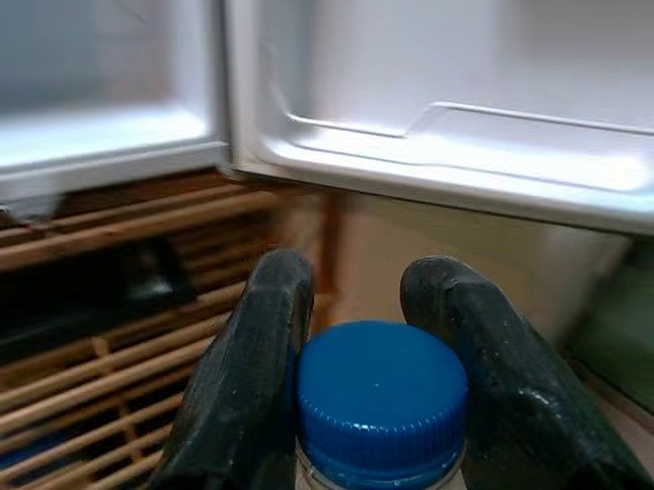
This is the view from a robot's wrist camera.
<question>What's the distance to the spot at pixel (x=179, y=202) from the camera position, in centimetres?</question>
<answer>It's 40.9 cm away.</answer>
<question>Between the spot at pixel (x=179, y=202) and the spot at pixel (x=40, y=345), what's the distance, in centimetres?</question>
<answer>I get 23.5 cm.</answer>
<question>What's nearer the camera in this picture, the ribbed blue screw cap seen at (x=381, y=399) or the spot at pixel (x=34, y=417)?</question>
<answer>The ribbed blue screw cap seen at (x=381, y=399) is nearer.</answer>
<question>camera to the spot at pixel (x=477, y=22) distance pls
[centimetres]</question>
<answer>Roughly 28.7 cm.</answer>
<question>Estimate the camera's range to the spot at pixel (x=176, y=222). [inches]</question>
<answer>It's 15.3 in away.</answer>
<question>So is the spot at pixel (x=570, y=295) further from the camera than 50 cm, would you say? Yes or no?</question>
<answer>Yes.</answer>
